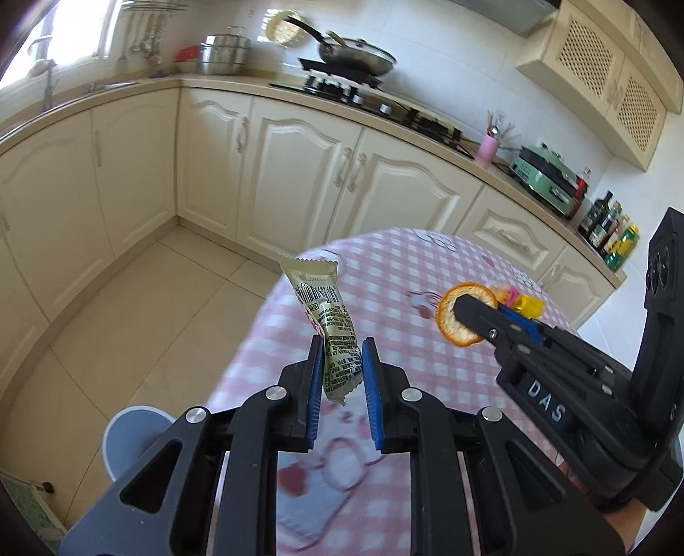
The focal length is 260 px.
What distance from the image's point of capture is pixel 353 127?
0.708m

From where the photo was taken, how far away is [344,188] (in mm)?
847

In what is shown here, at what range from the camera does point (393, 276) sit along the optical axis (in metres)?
0.281

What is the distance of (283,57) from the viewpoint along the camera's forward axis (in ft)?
3.349

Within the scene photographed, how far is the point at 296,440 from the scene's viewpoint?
65 millimetres

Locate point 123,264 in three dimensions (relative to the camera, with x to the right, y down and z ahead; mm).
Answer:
(-994, -64, 897)

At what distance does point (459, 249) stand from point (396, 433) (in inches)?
14.48

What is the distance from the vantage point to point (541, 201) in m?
0.762

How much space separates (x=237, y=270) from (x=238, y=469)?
1184 millimetres

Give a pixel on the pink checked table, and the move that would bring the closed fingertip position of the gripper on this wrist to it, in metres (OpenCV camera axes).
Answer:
(384,273), offset (0.046, -0.040, 0.150)

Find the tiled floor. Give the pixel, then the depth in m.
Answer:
[171, 300], 0.912 m

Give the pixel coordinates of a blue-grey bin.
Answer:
(127, 440)

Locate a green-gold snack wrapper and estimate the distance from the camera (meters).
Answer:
(327,317), 0.131 meters

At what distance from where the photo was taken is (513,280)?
0.374m

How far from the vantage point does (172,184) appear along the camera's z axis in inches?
40.00

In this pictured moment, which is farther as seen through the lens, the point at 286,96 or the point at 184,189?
the point at 184,189

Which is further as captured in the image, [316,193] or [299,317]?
[316,193]

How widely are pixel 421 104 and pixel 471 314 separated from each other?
1.266 meters

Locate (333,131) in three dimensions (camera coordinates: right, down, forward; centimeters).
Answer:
(-2.7, -45.5, 73.4)

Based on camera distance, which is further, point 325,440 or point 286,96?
point 286,96

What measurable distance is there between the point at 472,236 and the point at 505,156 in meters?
0.626
